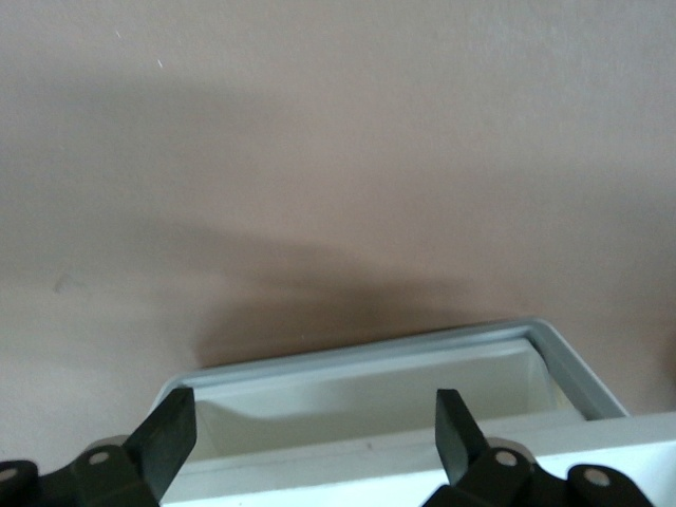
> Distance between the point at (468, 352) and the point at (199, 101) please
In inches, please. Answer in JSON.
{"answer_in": 9.4}
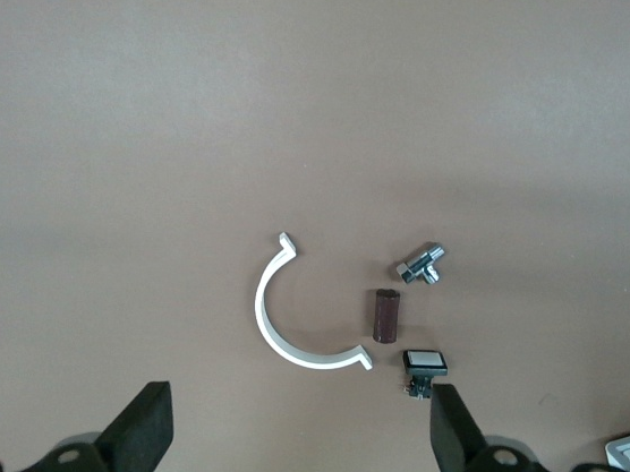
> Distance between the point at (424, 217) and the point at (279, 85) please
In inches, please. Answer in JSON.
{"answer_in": 8.8}
